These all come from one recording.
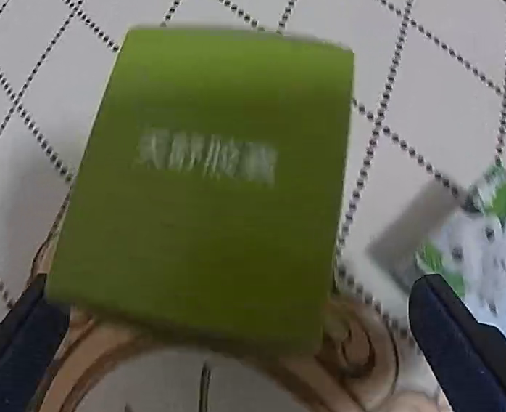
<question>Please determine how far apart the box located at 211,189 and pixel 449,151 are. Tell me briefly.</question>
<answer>Going straight from the box located at 211,189 to pixel 449,151 covers 0.13 m.</answer>
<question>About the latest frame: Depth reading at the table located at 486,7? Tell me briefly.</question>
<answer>The table located at 486,7 sits 0.20 m from the camera.</answer>
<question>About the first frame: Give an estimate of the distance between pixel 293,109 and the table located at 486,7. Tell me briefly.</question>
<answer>The real-world distance between pixel 293,109 and the table located at 486,7 is approximately 0.18 m.</answer>
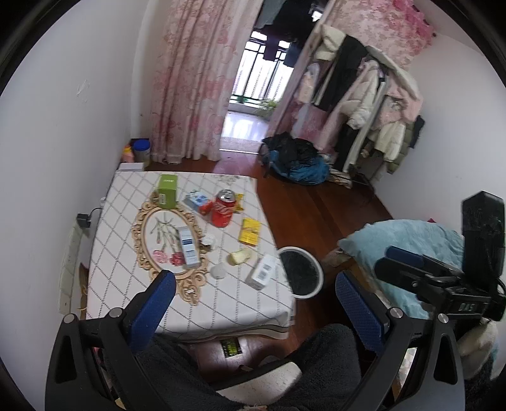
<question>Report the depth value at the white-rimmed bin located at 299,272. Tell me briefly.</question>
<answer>The white-rimmed bin located at 299,272 has a depth from the camera of 0.90 m.</answer>
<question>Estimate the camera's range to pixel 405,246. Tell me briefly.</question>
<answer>The camera sees pixel 405,246 at a depth of 0.67 m.</answer>
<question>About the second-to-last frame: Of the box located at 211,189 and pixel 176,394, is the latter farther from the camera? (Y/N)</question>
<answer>Y</answer>
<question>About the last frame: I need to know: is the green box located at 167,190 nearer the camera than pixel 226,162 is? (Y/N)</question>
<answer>Y</answer>
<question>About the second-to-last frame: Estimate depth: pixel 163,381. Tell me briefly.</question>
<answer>The range from the camera to pixel 163,381 is 0.17 m.</answer>
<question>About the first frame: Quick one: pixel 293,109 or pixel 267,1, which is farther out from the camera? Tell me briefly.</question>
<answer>Of the two, pixel 267,1 and pixel 293,109, the farther is pixel 267,1.</answer>
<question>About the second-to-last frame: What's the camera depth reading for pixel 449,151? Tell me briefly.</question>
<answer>The camera is separated from pixel 449,151 by 0.18 m.</answer>
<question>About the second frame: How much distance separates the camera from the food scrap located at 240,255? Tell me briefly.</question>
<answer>The food scrap located at 240,255 appears at a camera distance of 0.54 m.</answer>
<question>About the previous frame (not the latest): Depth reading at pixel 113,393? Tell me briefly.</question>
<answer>The estimated depth of pixel 113,393 from the camera is 0.16 m.</answer>
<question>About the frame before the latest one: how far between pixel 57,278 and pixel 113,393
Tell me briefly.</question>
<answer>Between pixel 57,278 and pixel 113,393, the distance is 0.10 m.</answer>
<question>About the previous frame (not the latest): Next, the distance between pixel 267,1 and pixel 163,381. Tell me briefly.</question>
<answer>In the real scene, pixel 267,1 and pixel 163,381 are separated by 0.19 m, point to point.</answer>
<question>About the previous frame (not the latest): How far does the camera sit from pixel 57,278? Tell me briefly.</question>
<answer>Relative to the camera, pixel 57,278 sits at a depth of 0.09 m.</answer>
